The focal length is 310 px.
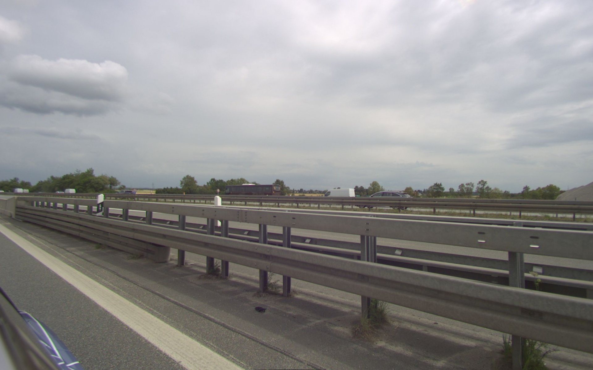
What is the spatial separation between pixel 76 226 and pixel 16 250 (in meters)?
2.60

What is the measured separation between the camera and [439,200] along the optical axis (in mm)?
17425

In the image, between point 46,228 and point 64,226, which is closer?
point 64,226

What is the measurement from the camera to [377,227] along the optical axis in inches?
469

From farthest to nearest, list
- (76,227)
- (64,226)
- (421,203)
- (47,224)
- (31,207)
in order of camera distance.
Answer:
(421,203), (31,207), (47,224), (64,226), (76,227)

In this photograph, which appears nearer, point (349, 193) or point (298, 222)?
point (298, 222)

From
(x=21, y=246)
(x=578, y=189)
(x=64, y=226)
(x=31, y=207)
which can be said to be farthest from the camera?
(x=578, y=189)

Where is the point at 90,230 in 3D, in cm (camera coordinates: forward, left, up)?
(837, 547, -124)

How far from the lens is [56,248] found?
26.2ft

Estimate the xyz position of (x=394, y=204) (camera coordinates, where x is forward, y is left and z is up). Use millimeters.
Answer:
(18796, -6257, -1205)

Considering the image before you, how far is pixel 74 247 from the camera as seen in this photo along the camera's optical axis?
8.08 metres

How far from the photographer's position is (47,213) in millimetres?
11652

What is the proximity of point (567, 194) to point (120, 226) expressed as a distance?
89.1m

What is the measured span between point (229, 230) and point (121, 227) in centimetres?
467

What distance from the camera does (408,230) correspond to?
36.1 feet

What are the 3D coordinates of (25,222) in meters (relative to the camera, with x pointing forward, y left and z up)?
(14.50, 12.54, -1.78)

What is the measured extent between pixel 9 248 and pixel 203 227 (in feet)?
18.9

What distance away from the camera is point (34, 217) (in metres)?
12.7

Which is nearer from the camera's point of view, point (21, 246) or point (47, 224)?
point (21, 246)

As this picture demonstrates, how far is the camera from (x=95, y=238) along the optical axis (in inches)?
327

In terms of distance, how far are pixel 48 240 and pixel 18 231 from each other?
3.45 m

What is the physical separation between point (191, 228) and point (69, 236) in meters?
3.80

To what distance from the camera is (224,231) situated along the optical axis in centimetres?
1105
